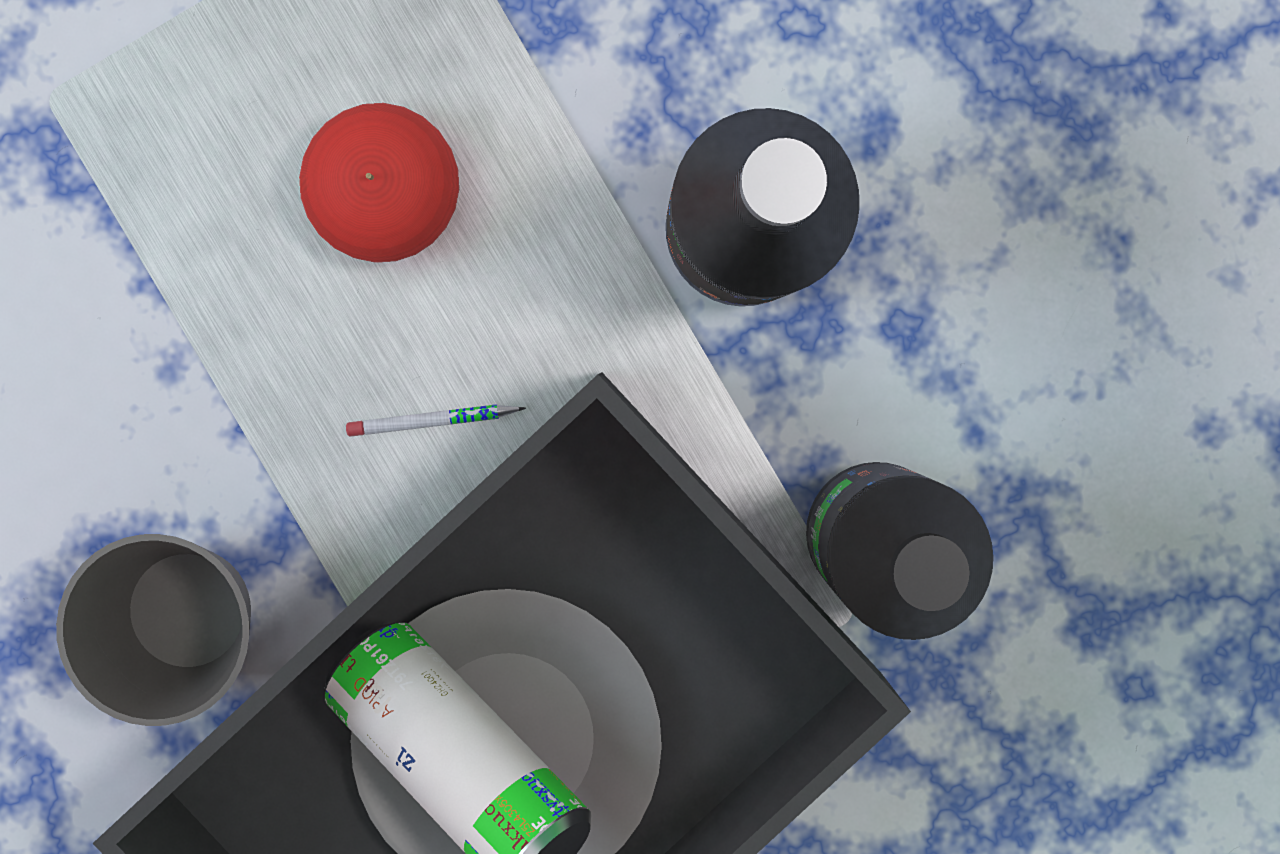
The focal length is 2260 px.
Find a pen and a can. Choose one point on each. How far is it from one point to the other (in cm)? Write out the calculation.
Pen: at (429, 419), depth ≈ 109.2 cm
Can: at (451, 748), depth ≈ 100.8 cm
Gap in the image plane ≈ 14.8 cm
Depth gap = 109.2 - 100.8 = 8.4 cm
Distance = sqrt(gap in the image plane^2 + depth gap^2) = sqrt(14.8^2 + 8.4^2) = 17.0 cm
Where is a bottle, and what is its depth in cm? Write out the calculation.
Pixel: (900, 549)
Edges: (866, 624), (928, 478)
Size in pixels = sqrt((928 - 866)^2 + (624 - 478)^2) = 159 px
True size ≈ 6.7 cm
Depth = focal length * true size / size in pixels = 2260 * 6.7 / 159 = 95.2 cm
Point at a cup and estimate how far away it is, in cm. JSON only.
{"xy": [154, 629], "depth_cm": 110.0}
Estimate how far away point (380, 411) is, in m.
1.10
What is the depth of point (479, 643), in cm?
109.1
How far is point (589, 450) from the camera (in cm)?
109.6
